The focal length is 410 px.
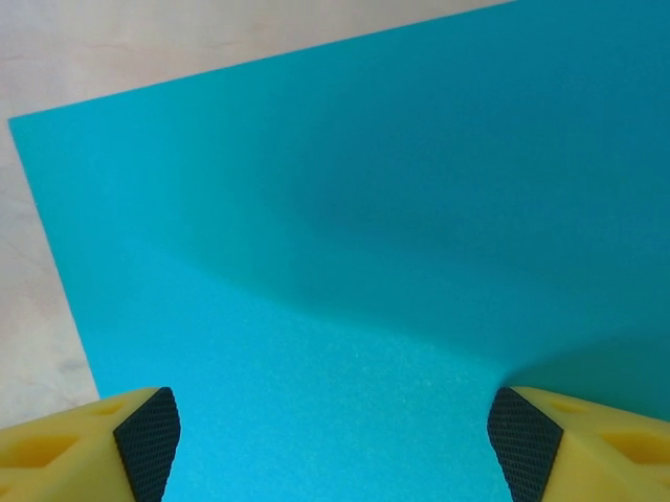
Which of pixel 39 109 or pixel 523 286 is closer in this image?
pixel 523 286

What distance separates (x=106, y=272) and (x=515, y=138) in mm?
134

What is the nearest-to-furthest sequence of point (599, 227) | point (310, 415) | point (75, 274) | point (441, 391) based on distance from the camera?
point (599, 227) → point (441, 391) → point (310, 415) → point (75, 274)

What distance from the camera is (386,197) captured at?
88mm

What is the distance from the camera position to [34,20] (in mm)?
119

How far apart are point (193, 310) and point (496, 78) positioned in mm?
104

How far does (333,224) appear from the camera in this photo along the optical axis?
9.6 centimetres

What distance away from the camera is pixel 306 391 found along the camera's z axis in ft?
0.39

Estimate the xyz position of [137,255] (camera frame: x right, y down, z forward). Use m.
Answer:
(-0.062, 0.001, 0.132)

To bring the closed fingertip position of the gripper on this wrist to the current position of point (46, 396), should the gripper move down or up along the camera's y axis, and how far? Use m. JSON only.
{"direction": "down", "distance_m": 0.035}

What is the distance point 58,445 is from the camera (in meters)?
0.07

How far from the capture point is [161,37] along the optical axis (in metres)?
0.10

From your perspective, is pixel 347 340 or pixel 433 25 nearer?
pixel 433 25

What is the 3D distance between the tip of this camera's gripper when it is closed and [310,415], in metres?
0.03

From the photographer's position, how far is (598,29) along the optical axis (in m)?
0.06

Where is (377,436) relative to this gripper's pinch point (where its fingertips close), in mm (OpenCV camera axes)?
(11, 15, 19)

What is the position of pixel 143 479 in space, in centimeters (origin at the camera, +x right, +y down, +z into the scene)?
(-3.6, 4.4, 7.9)

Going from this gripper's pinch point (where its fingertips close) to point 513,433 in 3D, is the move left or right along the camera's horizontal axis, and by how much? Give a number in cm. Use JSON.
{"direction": "right", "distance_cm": 3.7}

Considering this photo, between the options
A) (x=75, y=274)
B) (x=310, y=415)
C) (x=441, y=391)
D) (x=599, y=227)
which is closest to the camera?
(x=599, y=227)

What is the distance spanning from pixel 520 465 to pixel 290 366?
62mm

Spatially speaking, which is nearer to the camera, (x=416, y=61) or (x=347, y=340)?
(x=416, y=61)

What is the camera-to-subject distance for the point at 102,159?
125 mm

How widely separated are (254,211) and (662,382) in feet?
0.30

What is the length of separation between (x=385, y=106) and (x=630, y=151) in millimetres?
43

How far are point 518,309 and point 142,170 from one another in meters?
0.10

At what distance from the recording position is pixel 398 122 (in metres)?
0.08

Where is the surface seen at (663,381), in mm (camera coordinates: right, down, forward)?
(61, 24, 75)
